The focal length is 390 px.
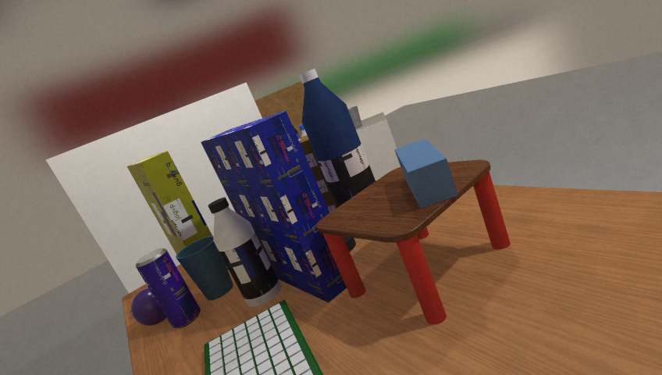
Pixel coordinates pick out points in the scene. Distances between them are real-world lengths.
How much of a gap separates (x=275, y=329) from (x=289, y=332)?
0.032 meters

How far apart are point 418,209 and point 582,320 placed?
186mm

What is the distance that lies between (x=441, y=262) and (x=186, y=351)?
0.404 meters

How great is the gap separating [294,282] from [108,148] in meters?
0.900

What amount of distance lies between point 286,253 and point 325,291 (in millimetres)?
86

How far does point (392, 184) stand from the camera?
1.818ft

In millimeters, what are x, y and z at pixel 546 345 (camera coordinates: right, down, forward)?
(196, 144, 353)

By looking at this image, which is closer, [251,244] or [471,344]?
[471,344]

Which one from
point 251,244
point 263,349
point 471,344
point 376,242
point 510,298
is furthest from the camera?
point 376,242

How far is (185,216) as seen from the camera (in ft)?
2.561

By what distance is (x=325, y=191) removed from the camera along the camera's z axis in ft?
2.646

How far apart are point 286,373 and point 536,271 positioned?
30.8 cm

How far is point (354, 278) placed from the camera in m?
0.536

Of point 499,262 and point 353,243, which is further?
point 353,243

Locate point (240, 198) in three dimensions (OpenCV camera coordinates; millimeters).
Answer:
(-151, 19, 644)

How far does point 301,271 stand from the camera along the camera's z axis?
582 millimetres

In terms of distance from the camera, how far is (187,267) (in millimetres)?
694

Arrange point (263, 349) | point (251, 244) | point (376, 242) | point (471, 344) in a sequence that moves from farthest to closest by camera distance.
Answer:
point (376, 242)
point (251, 244)
point (263, 349)
point (471, 344)

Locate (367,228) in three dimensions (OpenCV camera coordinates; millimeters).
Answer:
(42, 47, 446)

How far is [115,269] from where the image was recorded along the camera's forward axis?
1232mm

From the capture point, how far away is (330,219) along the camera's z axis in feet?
1.703

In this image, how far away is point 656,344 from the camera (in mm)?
314

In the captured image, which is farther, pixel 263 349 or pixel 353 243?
pixel 353 243
